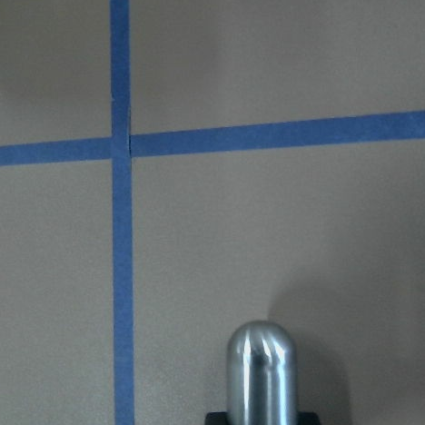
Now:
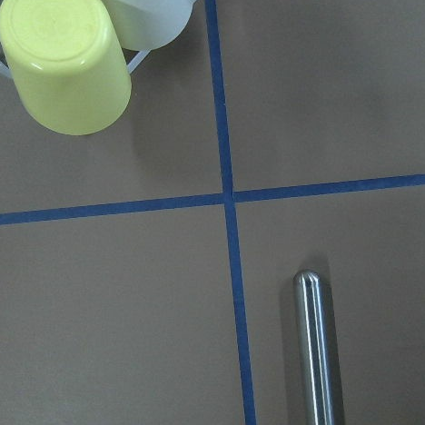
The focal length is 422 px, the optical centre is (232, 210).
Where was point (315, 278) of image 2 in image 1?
[279, 346]
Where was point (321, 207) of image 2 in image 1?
[309, 180]
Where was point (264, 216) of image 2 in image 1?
[184, 192]
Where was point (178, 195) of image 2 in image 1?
[39, 141]
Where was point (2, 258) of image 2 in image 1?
out of view
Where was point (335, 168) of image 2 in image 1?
[350, 86]
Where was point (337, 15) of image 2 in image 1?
out of view
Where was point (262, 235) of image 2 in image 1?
[177, 232]
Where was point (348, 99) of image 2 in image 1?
out of view
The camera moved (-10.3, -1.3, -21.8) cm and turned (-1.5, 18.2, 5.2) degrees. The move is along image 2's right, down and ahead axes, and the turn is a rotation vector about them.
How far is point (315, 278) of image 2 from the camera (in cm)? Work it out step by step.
Same point in image 1: (279, 346)
Lens distortion: small
With the camera's turn undone = (279, 346) rotated by (1.5, -18.2, -5.2) degrees = (156, 337)
Parallax in x = 156 − 315 = -159 px
Pixels from centre = 156 − 232 = -76 px
Depth = (focal length × move right − pixels from centre × move ahead) / parallax = (422 × (-10.3) − (-76) × (-21.8)) / (-159) = (-4346.6 − 1656.8) / (-159) = -6003.4 / (-159) = 37.8 cm
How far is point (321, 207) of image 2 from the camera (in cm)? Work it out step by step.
Same point in image 1: (309, 180)
Lens distortion: small
With the camera's turn undone = (309, 180) rotated by (1.5, -18.2, -5.2) degrees = (170, 168)
Parallax in x = 170 − 321 = -151 px
Pixels from centre = 170 − 232 = -62 px
Depth = (focal length × move right − pixels from centre × move ahead) / parallax = (422 × (-10.3) − (-62) × (-21.8)) / (-151) = (-4346.6 − 1351.6) / (-151) = -5698.2 / (-151) = 37.7 cm
